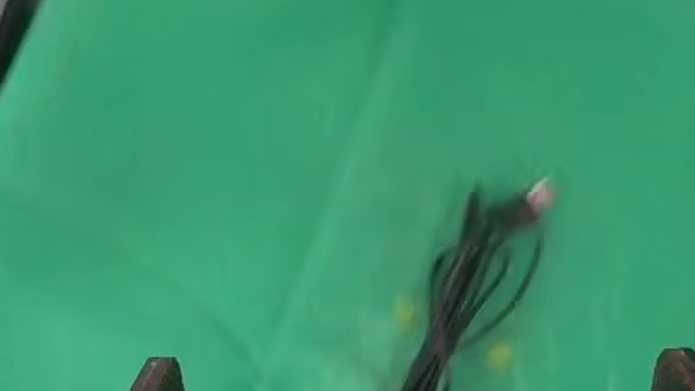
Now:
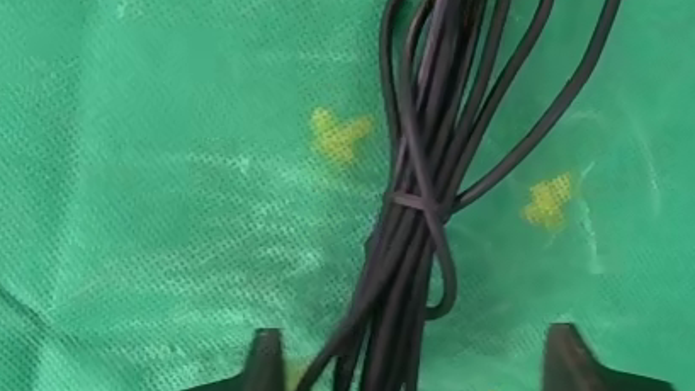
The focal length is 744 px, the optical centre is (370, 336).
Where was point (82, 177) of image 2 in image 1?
[293, 313]
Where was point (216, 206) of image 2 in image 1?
[347, 334]
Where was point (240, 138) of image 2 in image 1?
[363, 306]
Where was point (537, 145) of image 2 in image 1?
[495, 328]
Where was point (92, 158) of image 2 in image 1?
[299, 305]
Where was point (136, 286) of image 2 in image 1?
[306, 364]
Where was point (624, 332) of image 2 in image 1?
out of view
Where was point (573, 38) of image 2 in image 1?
[516, 283]
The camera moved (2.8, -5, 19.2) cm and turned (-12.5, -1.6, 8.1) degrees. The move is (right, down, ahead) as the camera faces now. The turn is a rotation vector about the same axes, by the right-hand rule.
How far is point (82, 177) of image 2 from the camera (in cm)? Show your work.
In image 1: (293, 313)
Lens distortion: small
Corrected for the turn = (293, 313) rotated by (12.5, 1.6, -8.1) degrees = (298, 158)
Parallax in x = 298 - 82 = 216 px
Pixels from centre = 298 - 370 = -72 px
Depth = (focal length * move right - pixels from centre * move ahead) / parallax = (744 * 2.8 - (-72) * 19.2) / 216 = (2083.2 - (-1382.4)) / 216 = 3465.6 / 216 = 16.0 cm
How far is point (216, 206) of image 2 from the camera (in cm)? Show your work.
In image 1: (347, 334)
Lens distortion: small
Corrected for the turn = (347, 334) rotated by (12.5, 1.6, -8.1) degrees = (356, 171)
Parallax in x = 356 - 216 = 140 px
Pixels from centre = 356 - 370 = -14 px
Depth = (focal length * move right - pixels from centre * move ahead) / parallax = (744 * 2.8 - (-14) * 19.2) / 140 = (2083.2 - (-268.8)) / 140 = 2352 / 140 = 16.8 cm
